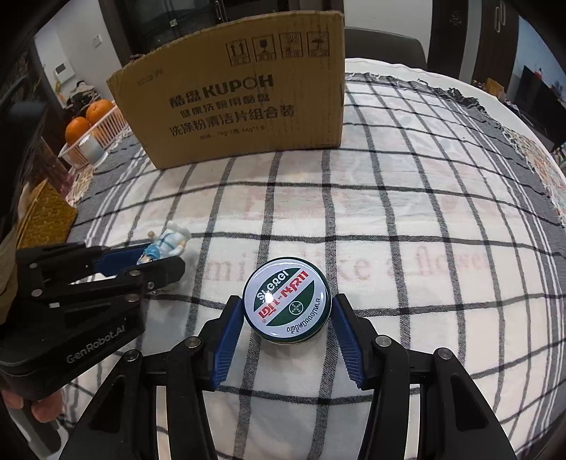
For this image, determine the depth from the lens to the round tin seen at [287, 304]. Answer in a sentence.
The range from the camera to the round tin seen at [287, 304] is 107 mm.
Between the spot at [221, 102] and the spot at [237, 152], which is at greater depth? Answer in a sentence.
Seen from the camera, of the spot at [221, 102] and the spot at [237, 152] the further one is the spot at [237, 152].
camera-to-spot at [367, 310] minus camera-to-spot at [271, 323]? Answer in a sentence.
The depth of the spot at [367, 310] exceeds that of the spot at [271, 323] by 35 mm.
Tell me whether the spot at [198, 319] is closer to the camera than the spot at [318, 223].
yes
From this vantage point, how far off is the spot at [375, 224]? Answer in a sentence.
The distance from the camera to the spot at [375, 224] comes out to 168 mm.
